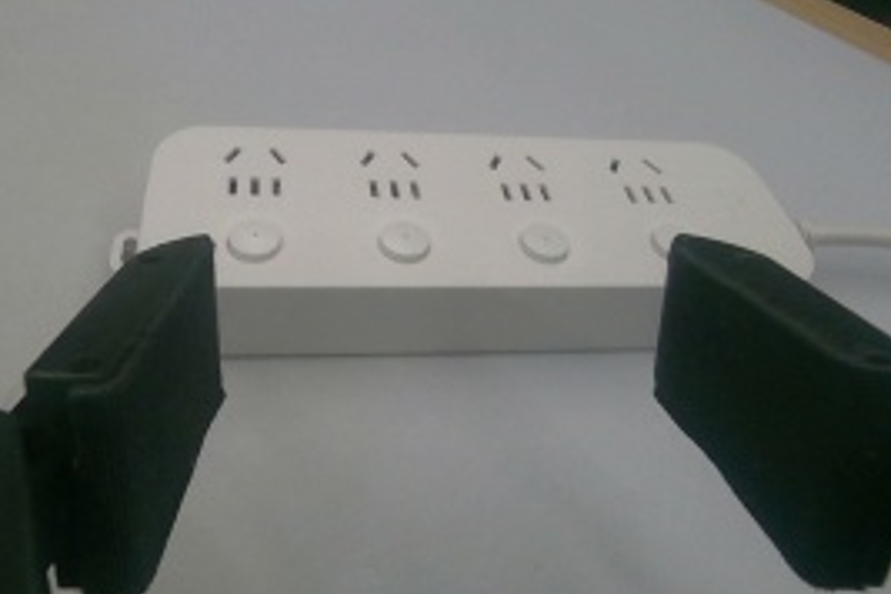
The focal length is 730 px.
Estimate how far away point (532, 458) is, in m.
0.199
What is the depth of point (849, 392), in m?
0.068
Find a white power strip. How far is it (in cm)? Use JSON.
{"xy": [415, 245], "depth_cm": 20.3}
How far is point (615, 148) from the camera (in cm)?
24.9
